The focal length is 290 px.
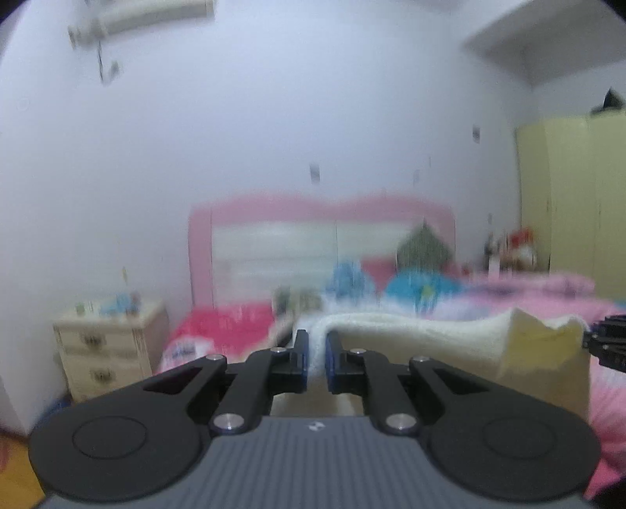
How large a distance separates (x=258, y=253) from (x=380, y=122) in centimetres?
101.3

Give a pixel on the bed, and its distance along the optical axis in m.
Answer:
(219, 325), 1.195 m

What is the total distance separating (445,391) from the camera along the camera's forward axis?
6.8cm

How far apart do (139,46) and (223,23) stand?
0.55 m

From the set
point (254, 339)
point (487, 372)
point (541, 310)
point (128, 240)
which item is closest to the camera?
point (487, 372)

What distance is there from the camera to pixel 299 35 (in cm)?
138.0

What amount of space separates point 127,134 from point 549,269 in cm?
275.7

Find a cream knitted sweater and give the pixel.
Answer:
[430, 337]

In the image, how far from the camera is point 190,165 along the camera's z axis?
1.39 metres

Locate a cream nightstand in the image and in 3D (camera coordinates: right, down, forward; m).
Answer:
(110,349), at (-0.911, 0.390, 1.036)

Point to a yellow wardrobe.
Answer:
(575, 204)

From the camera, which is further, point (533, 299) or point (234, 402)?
point (533, 299)

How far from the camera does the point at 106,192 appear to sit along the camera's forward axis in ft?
4.20

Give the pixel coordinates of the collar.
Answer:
(544, 333)

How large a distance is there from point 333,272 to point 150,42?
72.23 inches

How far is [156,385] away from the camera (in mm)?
72

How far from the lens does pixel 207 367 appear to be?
0.09 m

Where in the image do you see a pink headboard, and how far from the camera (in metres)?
[321, 239], 1.528 metres

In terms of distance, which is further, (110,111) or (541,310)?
(110,111)

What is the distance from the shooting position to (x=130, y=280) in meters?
1.38

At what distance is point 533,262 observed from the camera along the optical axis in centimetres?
150.9

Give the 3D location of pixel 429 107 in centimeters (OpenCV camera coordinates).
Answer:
(72.4, -96.9, 155.2)

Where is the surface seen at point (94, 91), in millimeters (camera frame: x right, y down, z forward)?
(-1328, -1035, 1169)
